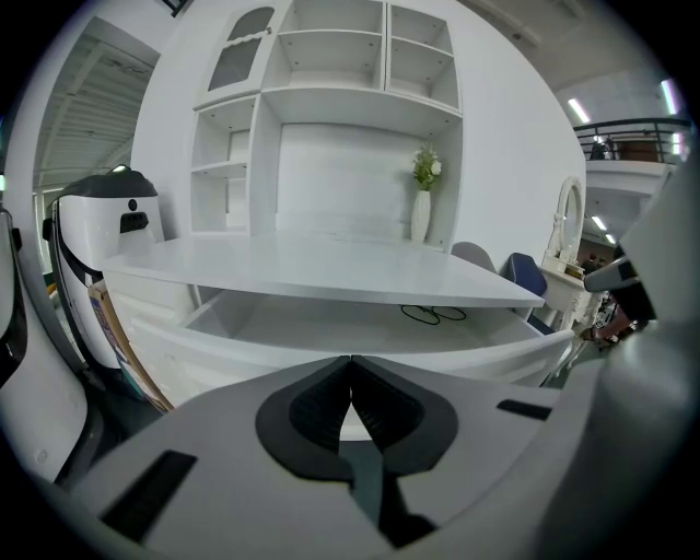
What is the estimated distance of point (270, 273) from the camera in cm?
20.3

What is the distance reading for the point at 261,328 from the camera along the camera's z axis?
0.281 m

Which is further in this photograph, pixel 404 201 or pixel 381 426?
pixel 404 201

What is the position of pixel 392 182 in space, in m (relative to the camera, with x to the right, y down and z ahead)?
(0.200, -0.441, 0.670)

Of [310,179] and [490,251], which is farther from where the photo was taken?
[490,251]

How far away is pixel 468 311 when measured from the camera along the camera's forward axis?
35.8 cm

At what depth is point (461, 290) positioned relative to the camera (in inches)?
8.17

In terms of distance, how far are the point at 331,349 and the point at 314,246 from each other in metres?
0.246

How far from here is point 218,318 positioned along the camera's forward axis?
210mm

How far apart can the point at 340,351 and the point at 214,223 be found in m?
0.772

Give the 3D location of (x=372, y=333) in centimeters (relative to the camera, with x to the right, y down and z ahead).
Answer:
(4.7, 10.2, 30.5)

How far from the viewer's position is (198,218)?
1.637ft

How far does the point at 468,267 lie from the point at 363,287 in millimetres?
343

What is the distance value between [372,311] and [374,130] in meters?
0.768

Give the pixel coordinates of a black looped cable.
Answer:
(432, 316)

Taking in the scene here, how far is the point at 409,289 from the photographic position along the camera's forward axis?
19.5 cm

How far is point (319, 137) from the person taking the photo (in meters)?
0.591

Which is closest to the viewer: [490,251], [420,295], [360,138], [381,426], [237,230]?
[381,426]
